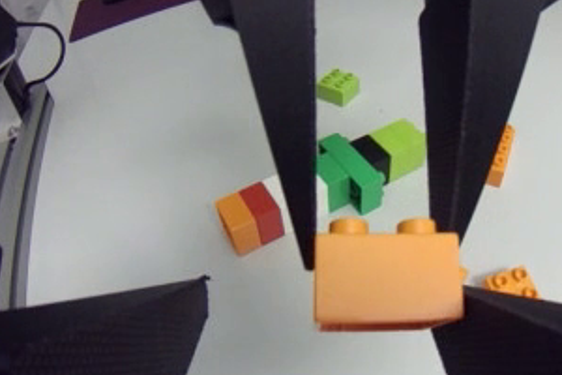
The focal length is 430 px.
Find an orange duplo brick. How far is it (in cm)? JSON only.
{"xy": [386, 274], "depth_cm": 8.7}
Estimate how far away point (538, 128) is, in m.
0.39
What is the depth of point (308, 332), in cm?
26.2
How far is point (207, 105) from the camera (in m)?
0.44
